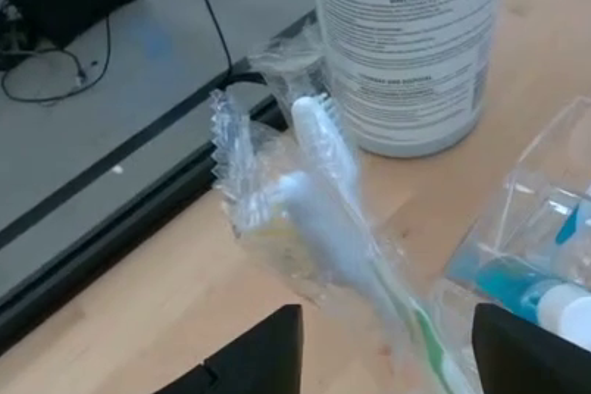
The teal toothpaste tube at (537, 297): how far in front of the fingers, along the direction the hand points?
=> about 7.7 cm
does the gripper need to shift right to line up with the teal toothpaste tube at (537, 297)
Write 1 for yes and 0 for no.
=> 1
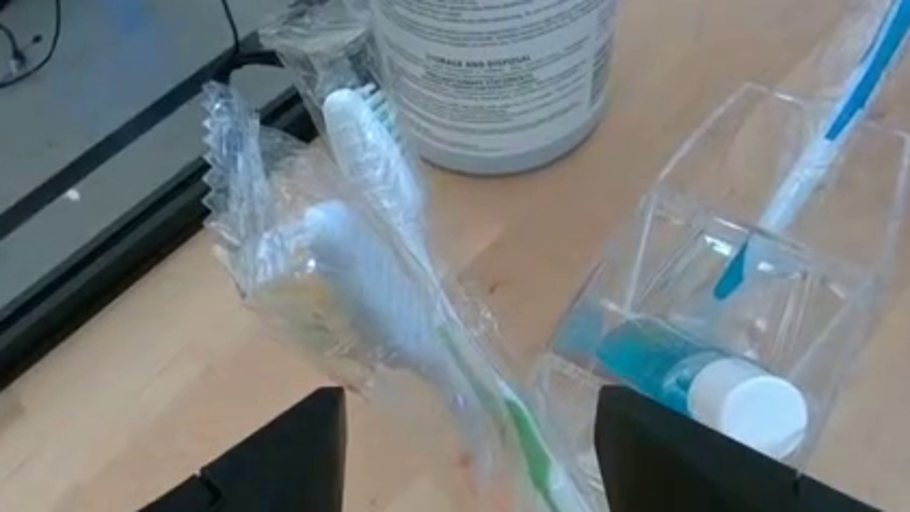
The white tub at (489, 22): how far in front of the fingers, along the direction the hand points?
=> about 17.6 cm
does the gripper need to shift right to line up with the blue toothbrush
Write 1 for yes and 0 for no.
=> 1
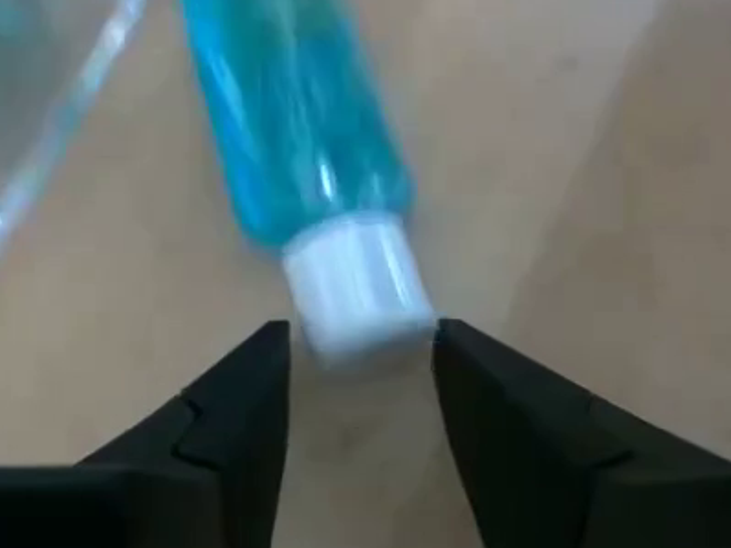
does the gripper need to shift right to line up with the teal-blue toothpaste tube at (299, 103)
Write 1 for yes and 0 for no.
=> 0
